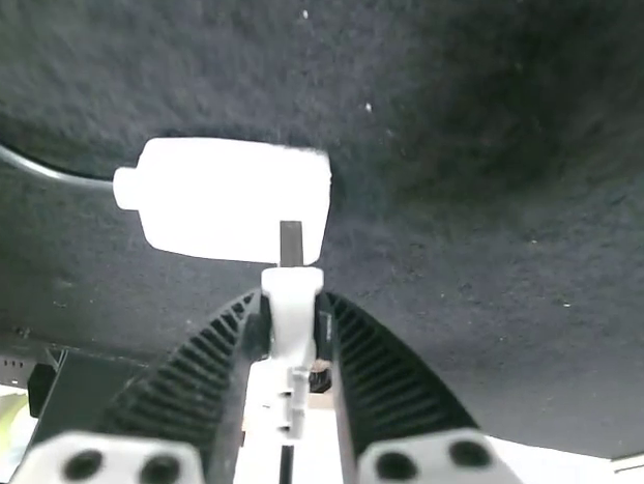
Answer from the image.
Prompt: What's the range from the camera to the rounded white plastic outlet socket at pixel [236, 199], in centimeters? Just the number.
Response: 12.5

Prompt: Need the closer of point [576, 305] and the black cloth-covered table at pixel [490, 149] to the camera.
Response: black cloth-covered table at pixel [490, 149]

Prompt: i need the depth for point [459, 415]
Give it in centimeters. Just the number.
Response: 8.5

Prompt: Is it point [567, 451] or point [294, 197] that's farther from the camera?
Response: point [567, 451]

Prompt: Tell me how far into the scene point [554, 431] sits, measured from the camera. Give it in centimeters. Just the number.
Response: 30.6

